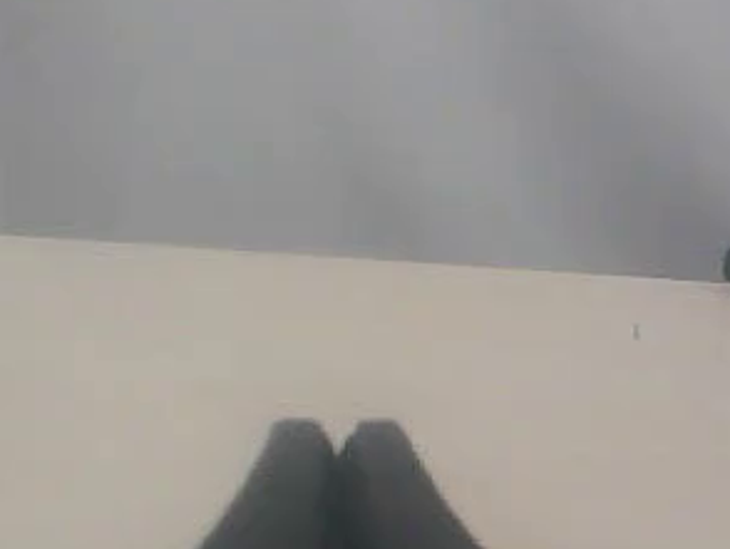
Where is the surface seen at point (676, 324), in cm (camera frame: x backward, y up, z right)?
(-67.1, -2.7, 16.9)

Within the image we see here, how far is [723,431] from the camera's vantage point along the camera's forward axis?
1.871ft

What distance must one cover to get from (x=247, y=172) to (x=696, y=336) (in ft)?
1.109

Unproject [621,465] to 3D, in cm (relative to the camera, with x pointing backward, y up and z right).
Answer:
(-53.7, -8.2, 11.1)

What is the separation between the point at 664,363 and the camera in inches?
24.73

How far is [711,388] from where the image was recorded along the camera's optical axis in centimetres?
60.7

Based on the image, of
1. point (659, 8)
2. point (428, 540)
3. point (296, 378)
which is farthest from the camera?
point (659, 8)

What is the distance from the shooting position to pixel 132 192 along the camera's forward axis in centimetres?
86.1

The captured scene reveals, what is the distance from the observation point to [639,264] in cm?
86.2

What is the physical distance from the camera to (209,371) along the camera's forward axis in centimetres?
59.1

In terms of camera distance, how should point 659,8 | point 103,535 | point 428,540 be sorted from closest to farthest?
point 428,540 < point 103,535 < point 659,8

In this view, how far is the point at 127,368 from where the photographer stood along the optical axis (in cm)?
58.8

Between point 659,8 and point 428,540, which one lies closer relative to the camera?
point 428,540

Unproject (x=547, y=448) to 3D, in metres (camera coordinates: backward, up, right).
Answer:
(-0.546, -0.076, 0.080)

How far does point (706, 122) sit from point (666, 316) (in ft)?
0.661

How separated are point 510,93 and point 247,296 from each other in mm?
258

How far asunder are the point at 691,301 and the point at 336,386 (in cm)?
23.3

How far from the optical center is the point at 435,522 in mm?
96

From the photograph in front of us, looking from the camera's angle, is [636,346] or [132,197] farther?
[132,197]

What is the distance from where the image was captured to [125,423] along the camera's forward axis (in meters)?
0.541

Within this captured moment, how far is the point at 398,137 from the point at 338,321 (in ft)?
0.732

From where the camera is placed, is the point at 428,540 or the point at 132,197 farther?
the point at 132,197

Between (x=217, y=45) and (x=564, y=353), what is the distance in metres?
0.336
